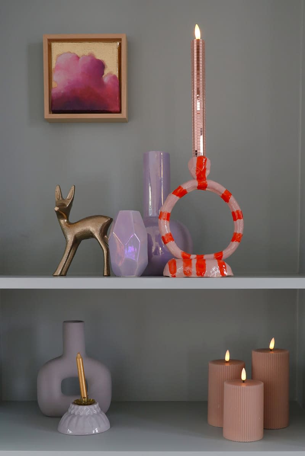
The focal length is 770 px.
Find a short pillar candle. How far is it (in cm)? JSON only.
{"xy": [273, 384], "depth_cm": 148.3}
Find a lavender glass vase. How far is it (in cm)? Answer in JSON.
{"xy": [153, 208], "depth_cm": 156.8}
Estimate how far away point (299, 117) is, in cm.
169.1
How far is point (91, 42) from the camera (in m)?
1.675
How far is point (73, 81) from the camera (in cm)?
167.0
